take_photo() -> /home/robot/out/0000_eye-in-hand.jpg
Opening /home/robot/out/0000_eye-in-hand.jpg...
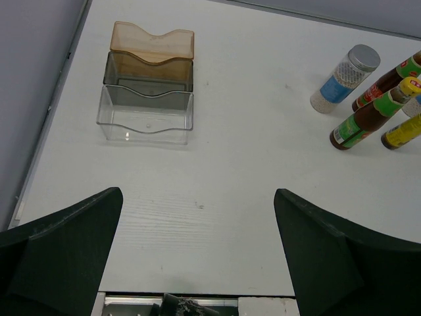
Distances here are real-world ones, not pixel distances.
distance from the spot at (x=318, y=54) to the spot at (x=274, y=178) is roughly 15 inches
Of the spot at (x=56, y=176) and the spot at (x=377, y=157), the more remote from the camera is the spot at (x=377, y=157).
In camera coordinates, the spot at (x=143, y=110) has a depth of 20 inches.
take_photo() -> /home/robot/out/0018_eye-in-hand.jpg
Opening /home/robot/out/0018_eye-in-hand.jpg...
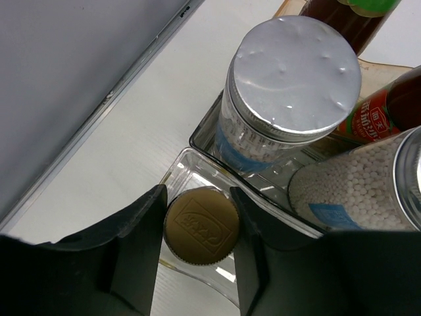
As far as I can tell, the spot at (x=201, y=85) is 11 inches from the camera.
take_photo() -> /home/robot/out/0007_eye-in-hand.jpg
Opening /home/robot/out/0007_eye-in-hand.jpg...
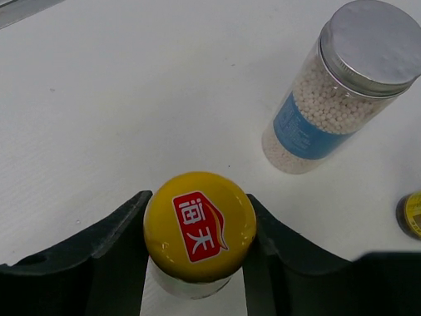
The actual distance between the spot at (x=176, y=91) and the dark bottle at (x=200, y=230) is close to 9 inches.
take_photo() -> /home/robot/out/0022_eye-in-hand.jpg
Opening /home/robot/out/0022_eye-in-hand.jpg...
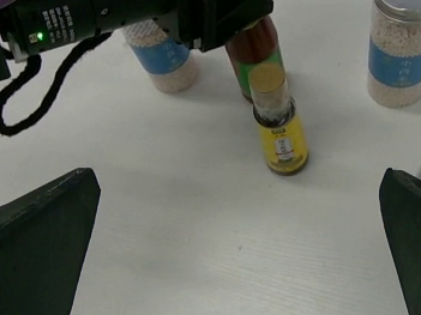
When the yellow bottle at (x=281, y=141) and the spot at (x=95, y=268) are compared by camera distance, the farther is the spot at (x=95, y=268).
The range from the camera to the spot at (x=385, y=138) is 18 inches.
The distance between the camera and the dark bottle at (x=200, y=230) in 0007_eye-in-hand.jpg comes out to 4 inches.
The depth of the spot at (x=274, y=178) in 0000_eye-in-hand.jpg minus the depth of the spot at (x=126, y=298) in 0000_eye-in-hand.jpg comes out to 5 inches.
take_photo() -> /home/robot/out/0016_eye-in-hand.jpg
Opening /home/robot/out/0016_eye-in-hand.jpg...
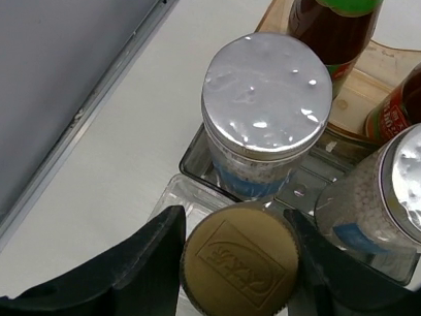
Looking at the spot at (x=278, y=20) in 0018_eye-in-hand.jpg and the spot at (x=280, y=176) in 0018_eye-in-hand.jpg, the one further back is the spot at (x=280, y=176) in 0018_eye-in-hand.jpg.
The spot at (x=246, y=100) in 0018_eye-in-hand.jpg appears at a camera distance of 4 inches.
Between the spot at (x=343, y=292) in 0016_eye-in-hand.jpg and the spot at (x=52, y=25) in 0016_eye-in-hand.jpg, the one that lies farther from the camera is the spot at (x=52, y=25) in 0016_eye-in-hand.jpg.
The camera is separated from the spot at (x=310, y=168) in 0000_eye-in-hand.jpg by 20 inches.
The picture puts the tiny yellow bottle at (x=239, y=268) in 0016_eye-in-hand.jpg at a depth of 4 inches.
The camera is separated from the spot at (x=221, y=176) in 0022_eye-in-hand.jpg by 20 inches.
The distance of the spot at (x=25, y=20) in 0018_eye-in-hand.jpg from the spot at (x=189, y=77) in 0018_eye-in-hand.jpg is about 6 inches.
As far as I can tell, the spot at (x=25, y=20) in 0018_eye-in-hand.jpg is 7 inches from the camera.
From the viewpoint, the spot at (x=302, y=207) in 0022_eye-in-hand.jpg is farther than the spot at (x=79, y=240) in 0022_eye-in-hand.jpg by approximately 13 inches.
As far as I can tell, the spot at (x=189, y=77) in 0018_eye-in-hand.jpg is 11 inches from the camera.
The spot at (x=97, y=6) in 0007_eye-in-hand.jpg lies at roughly 14 inches from the camera.
